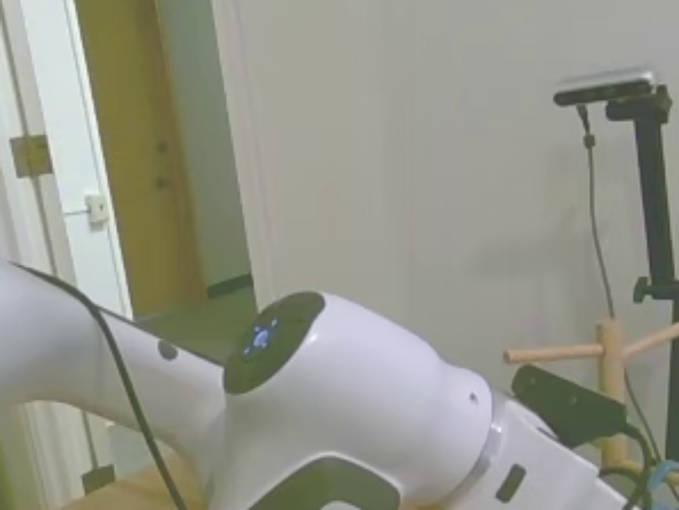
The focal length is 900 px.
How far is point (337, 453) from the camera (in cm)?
45.9
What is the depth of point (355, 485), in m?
0.456
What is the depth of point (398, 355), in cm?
47.3
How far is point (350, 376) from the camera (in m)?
0.458
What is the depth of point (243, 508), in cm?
46.7
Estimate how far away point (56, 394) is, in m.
0.496
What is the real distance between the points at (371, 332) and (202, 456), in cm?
14.9
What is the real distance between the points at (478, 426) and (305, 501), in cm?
10.8
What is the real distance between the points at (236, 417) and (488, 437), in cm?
13.9
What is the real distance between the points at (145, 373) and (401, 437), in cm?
16.7
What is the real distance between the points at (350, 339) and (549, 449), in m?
0.124
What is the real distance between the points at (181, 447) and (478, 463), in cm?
18.5
